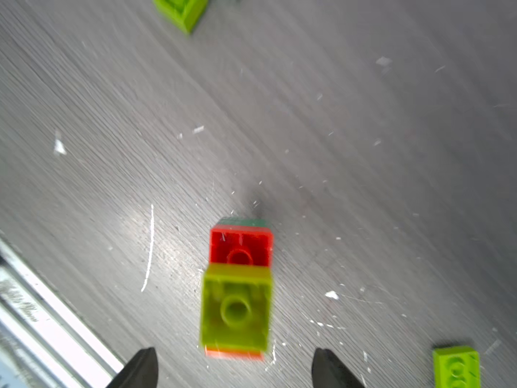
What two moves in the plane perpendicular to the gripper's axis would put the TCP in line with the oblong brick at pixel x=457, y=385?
right by 193 millimeters, down by 133 millimeters
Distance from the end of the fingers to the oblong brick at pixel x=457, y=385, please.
246 millimeters
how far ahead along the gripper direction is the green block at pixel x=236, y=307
22 millimeters
